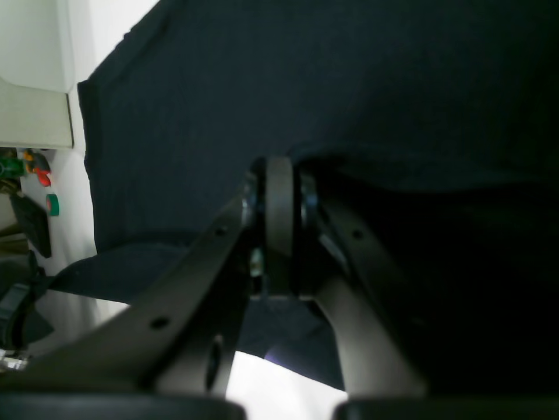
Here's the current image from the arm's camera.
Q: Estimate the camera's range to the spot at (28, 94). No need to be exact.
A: Roughly 584 mm
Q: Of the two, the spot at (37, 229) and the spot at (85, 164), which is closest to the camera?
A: The spot at (85, 164)
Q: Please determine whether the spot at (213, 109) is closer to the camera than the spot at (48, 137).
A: Yes
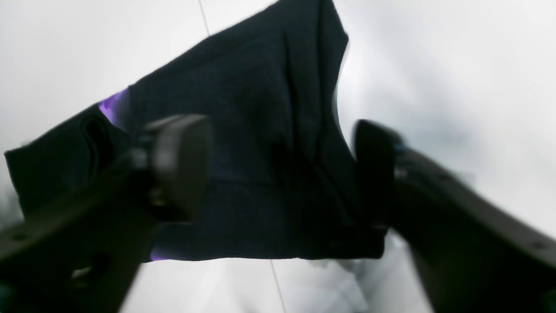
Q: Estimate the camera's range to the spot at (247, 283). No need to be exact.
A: Roughly 254 mm
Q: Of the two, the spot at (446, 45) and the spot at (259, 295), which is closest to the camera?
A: The spot at (446, 45)
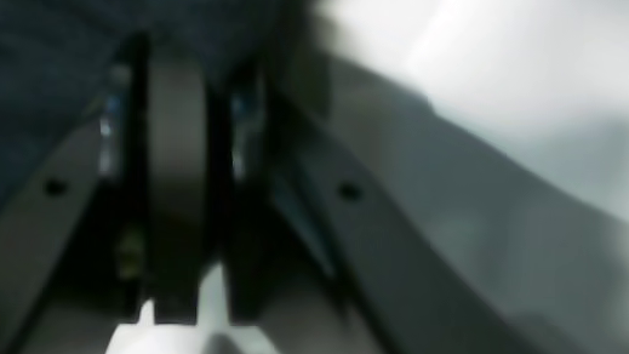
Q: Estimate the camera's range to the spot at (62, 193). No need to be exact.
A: Roughly 83 mm
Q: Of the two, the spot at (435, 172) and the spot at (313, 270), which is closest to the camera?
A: The spot at (313, 270)
